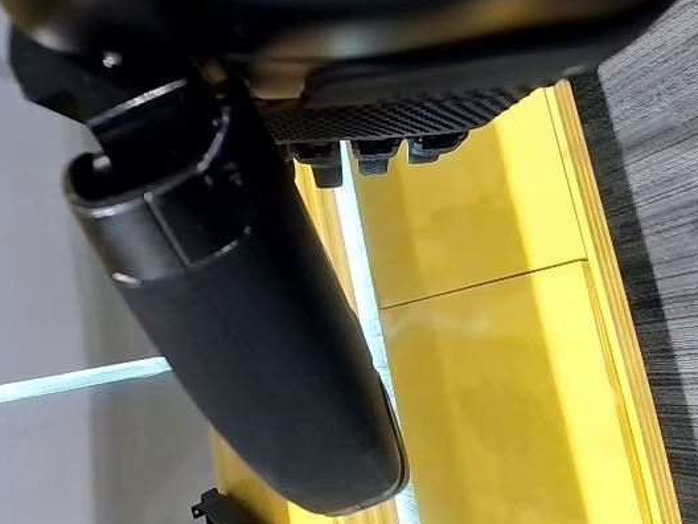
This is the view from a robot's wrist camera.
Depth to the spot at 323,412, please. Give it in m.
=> Around 0.077 m.
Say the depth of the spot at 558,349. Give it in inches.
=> Roughly 21.4 in.
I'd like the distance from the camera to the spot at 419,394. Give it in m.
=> Somewhere near 0.780 m.
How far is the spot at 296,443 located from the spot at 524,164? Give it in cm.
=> About 58.1 cm apart.
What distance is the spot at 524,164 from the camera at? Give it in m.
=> Estimated at 0.573 m.
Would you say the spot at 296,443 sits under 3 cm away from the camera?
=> no
